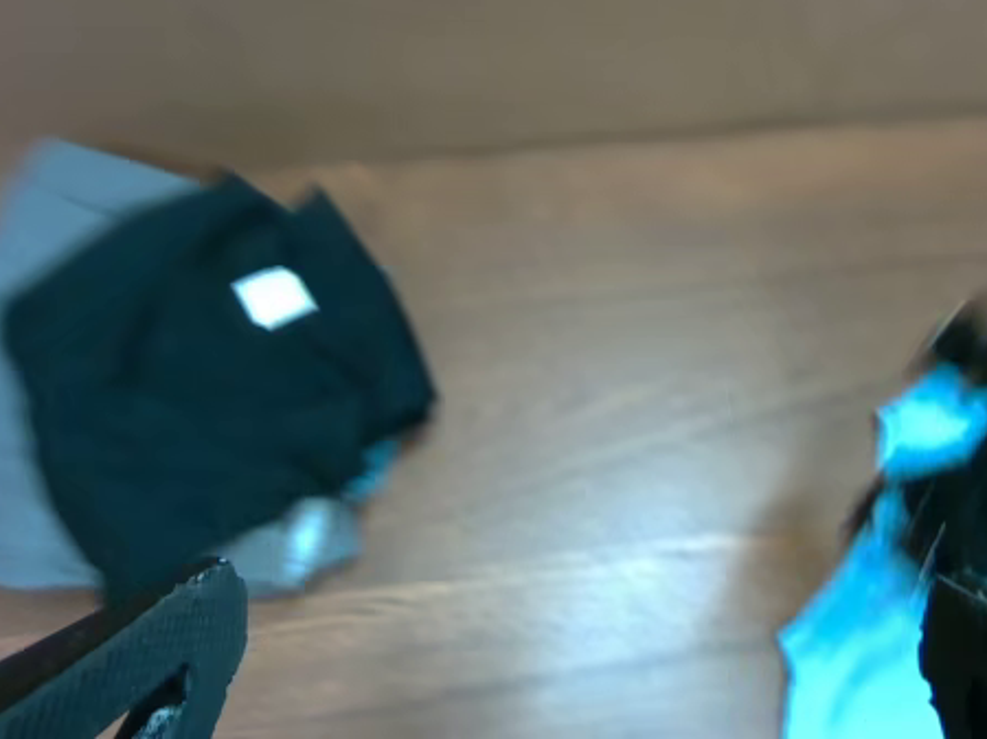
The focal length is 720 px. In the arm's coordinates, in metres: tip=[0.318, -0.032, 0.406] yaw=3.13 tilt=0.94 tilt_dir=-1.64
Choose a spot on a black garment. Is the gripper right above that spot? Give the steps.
Black garment: pixel (207, 417)
Where the gripper would land: (528, 691)
Error right in the picture ≈ -0.191 m
Error up in the picture ≈ 0.134 m
Picture right, in the arm's axes = (cos(yaw), sin(yaw)) = (cos(3.13), sin(3.13)) = (-1.000, 0.012)
Picture up, in the arm's axes = (-sin(yaw), cos(yaw)) = (-0.012, -1.000)
Move = error right * picture right + error up * picture up = -0.191 * (-1.000, 0.012) + 0.134 * (-0.012, -1.000) = (0.189, -0.136) m
Target = tip + move = (0.318, -0.032) + (0.189, -0.136) = (0.507, -0.168) m
Distance to move = sqrt(0.189^2 + (-0.136)^2) = 0.233 m
Lined up (within 0.02 m)? 0.233 >= 0.02, so no
